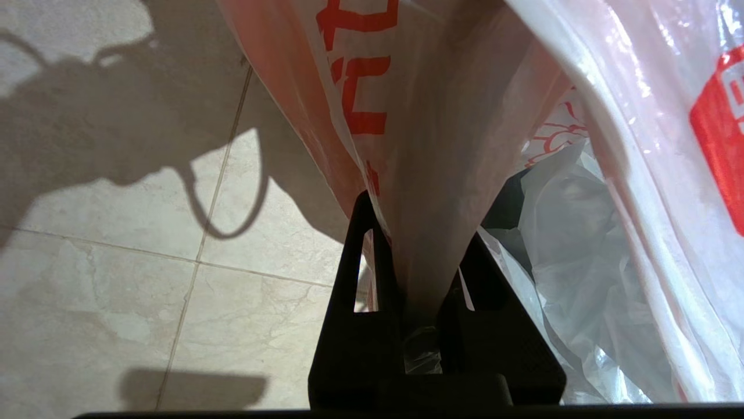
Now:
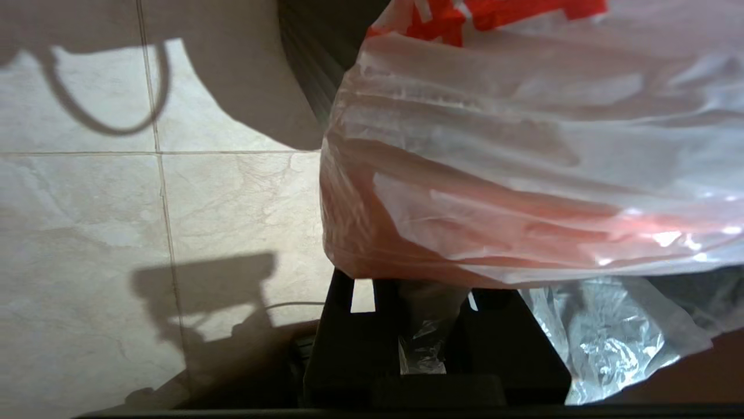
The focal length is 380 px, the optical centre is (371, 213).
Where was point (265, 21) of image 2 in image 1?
[319, 177]
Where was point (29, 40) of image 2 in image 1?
[139, 161]
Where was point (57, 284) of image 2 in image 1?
[53, 366]
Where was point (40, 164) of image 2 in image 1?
[97, 253]
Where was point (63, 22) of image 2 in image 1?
[168, 153]
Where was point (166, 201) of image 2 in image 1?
[187, 305]
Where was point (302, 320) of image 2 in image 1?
out of view
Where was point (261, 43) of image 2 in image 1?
[311, 192]
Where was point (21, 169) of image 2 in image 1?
[80, 254]
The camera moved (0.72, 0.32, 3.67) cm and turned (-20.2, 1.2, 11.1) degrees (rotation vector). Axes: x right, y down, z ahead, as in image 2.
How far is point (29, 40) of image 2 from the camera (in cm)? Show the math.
Match in image 1: (139, 161)
Lens distortion: small
Without the rotation = (139, 161) rotated by (20.2, -1.2, -11.1) degrees = (84, 65)
Parallax in x = 84 - 29 = 55 px
Pixels from centre = 84 - 371 = -287 px
Depth = (focal length × move right - pixels from centre × move ahead) / parallax = (380 × 0.72 - (-287) × 3.67) / 55 = (273.6 - (-1053.29)) / 55 = 1326.89 / 55 = 24.1 cm
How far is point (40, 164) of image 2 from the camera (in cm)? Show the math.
Match in image 1: (97, 253)
Lens distortion: small
Without the rotation = (97, 253) rotated by (20.2, -1.2, -11.1) degrees = (85, 172)
Parallax in x = 85 - 40 = 45 px
Pixels from centre = 85 - 371 = -286 px
Depth = (focal length × move right - pixels from centre × move ahead) / parallax = (380 × 0.72 - (-286) × 3.67) / 45 = (273.6 - (-1049.62)) / 45 = 1323.22 / 45 = 29.4 cm
